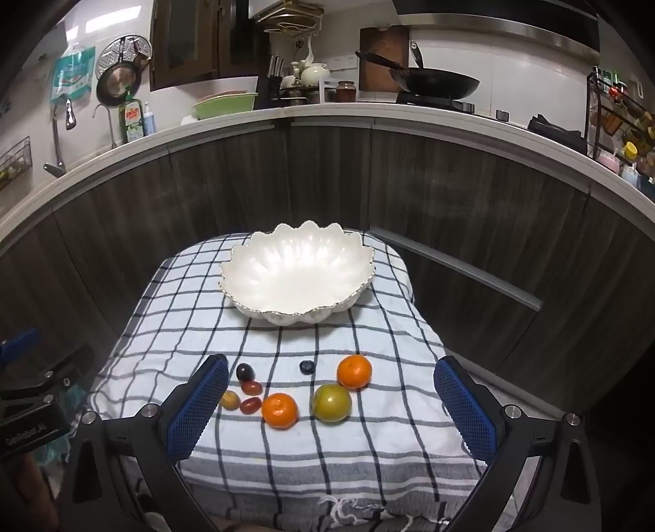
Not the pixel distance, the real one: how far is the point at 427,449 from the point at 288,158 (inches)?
approx 38.5 in
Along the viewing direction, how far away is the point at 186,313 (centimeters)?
The depth is 42.6 cm.
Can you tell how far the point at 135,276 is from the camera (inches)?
About 24.2 in from the camera.
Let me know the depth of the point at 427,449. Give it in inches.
8.7 in or so.
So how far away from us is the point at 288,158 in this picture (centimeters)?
Roughly 88.2 cm.
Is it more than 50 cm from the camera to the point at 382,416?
no
